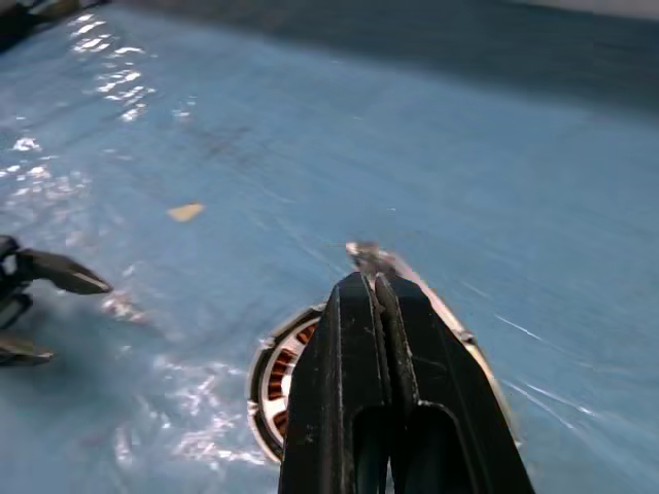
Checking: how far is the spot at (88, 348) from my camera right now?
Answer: 277 millimetres
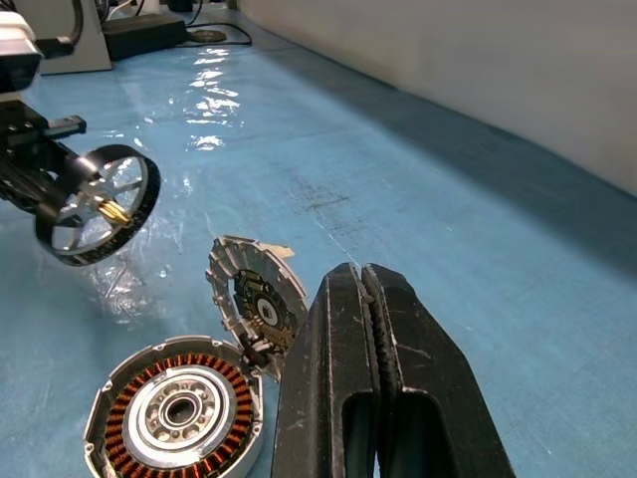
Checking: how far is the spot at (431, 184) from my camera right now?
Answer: 491 millimetres
